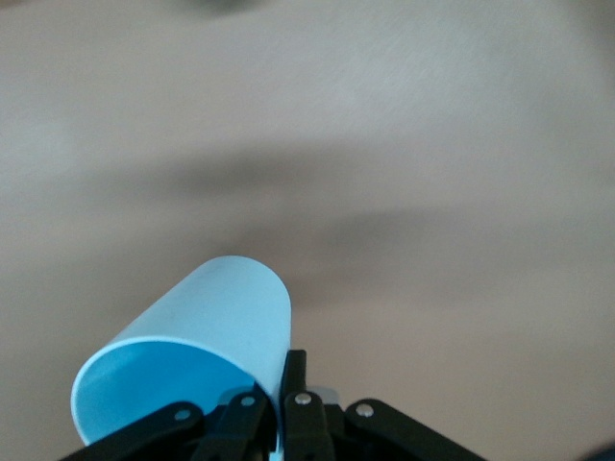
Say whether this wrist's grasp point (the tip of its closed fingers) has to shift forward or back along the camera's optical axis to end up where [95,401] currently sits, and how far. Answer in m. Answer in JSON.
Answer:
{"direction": "back", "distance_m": 0.030}

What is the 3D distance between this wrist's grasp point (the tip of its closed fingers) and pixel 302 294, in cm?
12.7

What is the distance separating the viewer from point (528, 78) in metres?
0.242

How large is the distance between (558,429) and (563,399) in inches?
1.28

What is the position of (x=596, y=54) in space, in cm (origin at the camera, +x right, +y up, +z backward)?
(18.4, 11.5, -23.8)

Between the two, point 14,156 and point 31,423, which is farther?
point 31,423

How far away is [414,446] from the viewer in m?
0.093

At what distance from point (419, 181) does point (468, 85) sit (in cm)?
7.0

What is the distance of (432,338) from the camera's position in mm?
299

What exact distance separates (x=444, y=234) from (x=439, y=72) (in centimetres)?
11.2

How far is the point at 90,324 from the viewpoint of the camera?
0.299 meters

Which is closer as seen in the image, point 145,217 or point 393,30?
point 393,30

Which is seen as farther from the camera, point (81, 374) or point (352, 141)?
point (352, 141)

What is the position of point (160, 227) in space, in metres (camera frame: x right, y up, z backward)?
(-0.111, 0.004, -0.276)

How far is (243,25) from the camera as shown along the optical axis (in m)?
0.237

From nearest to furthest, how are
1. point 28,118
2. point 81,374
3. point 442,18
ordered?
1. point 81,374
2. point 442,18
3. point 28,118

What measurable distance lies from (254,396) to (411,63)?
220 millimetres

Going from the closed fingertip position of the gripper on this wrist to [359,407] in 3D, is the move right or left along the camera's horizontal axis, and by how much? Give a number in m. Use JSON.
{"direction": "right", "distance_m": 0.026}

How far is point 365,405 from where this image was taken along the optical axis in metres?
0.109

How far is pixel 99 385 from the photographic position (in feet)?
0.443

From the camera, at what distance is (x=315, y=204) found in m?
0.269

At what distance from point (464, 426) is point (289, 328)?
0.252 meters

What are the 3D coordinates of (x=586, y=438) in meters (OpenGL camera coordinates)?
(0.244, -0.182, -0.326)

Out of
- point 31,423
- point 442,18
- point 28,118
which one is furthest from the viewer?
point 31,423

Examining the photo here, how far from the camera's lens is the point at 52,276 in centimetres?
28.7

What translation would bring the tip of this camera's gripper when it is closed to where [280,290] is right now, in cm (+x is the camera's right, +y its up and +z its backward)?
(-0.3, 3.3, -0.8)

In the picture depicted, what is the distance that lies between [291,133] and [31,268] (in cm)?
22.8
